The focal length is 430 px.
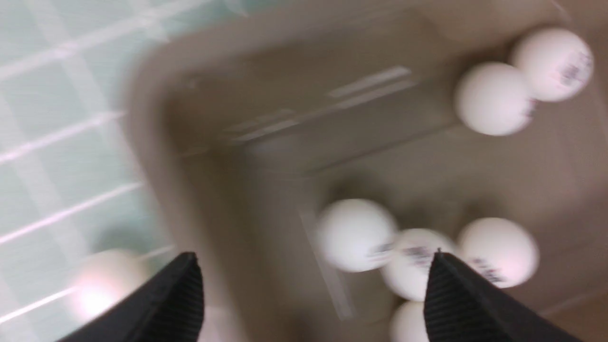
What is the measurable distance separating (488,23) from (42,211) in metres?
0.259

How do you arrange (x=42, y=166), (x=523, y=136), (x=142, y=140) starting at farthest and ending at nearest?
1. (x=523, y=136)
2. (x=42, y=166)
3. (x=142, y=140)

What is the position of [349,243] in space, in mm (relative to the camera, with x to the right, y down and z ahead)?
(23, 36, 230)

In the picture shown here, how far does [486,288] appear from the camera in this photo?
0.309 ft

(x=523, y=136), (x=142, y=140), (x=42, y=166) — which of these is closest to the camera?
(x=142, y=140)

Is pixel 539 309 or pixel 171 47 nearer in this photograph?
pixel 171 47

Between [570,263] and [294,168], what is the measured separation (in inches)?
7.42

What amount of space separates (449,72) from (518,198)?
0.294ft

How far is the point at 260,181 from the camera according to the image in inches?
9.55

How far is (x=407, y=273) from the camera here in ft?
0.775

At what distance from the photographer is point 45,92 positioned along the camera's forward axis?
0.758 feet

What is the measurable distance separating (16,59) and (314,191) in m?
0.175

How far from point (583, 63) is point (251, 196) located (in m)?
0.201

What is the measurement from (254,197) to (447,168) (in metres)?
0.118

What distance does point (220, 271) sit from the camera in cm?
16.2

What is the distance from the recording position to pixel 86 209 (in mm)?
236

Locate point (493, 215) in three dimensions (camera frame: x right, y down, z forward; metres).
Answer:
(0.116, 0.024, 0.266)

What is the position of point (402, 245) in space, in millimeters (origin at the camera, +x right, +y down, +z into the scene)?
(54, 39, 241)

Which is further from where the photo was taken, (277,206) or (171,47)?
(277,206)

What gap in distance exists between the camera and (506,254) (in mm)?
234

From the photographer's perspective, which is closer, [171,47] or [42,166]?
[171,47]

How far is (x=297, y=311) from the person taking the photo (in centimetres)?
24.6

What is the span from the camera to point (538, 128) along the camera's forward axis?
0.890ft
